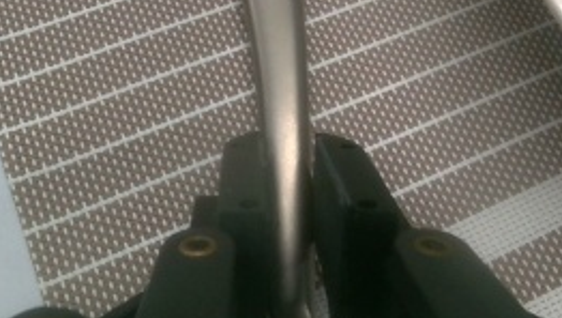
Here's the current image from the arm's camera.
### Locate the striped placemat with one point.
<110, 48>

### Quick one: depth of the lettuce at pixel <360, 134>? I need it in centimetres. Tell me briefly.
I can't spot any lettuce.

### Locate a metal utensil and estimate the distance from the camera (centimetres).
<279, 48>, 11.2 centimetres

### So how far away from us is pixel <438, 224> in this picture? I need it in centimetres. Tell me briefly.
Close to 11.6 centimetres.

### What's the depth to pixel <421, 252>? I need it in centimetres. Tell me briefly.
The camera is 7.0 centimetres from pixel <421, 252>.

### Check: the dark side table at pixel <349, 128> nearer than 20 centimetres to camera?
I don't see the dark side table anywhere in the frame.

